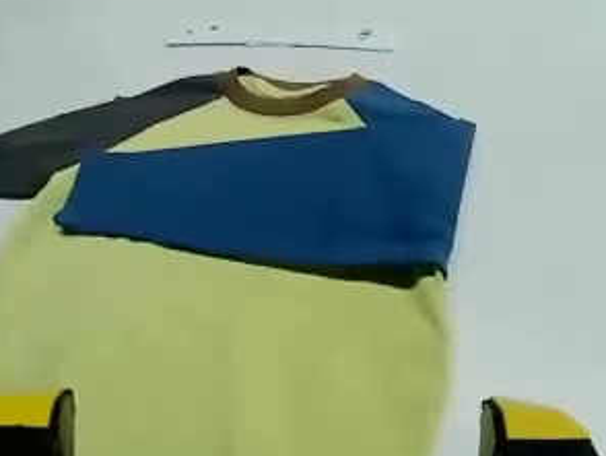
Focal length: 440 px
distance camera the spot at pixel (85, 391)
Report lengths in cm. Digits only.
22
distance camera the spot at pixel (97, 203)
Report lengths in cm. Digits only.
32
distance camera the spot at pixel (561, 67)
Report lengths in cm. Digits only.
37
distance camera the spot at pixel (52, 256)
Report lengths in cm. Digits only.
29
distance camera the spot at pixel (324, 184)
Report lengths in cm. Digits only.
30
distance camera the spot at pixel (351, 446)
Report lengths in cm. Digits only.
19
